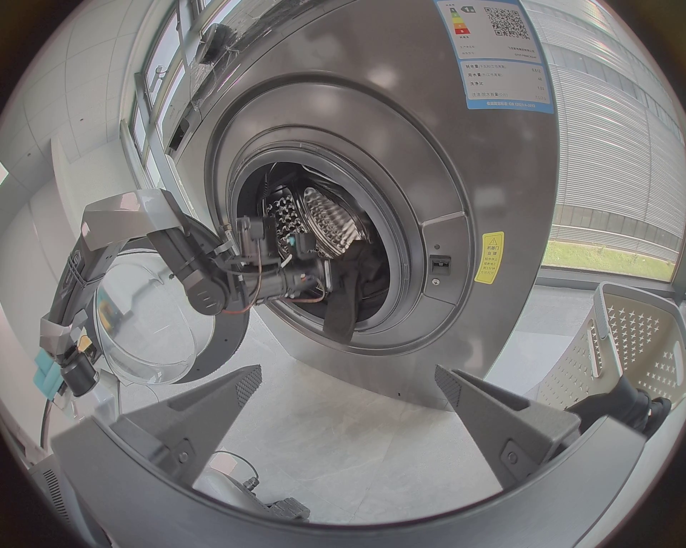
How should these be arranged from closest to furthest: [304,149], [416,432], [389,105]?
1. [389,105]
2. [304,149]
3. [416,432]

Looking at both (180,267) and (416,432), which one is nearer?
(180,267)

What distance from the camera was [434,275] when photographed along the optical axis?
18.8 centimetres

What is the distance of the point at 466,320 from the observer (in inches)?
7.67

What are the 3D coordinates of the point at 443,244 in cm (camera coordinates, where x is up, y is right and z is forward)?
(2.7, 9.5, 16.3)

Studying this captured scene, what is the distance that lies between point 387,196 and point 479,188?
0.264 ft

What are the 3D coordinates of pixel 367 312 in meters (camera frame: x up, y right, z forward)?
(-0.068, 0.042, 0.313)

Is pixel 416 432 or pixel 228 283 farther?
pixel 416 432

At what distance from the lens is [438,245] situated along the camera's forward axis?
0.167 meters

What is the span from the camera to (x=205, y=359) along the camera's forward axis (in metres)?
0.381

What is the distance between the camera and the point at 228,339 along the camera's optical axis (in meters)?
0.411

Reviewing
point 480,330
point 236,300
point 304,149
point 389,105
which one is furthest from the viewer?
point 236,300

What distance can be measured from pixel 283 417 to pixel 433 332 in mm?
563

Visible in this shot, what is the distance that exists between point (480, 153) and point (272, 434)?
761 millimetres

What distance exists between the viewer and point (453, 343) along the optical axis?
0.743ft

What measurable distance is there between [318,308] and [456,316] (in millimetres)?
271

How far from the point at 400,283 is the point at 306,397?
0.551 meters

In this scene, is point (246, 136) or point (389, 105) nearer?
point (389, 105)

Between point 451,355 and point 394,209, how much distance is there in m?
0.230

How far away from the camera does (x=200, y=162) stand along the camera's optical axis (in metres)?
0.244

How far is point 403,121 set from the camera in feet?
0.371

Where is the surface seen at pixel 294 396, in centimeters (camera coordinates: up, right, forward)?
(-42.1, -16.7, 54.8)

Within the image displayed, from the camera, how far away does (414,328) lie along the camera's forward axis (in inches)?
9.86
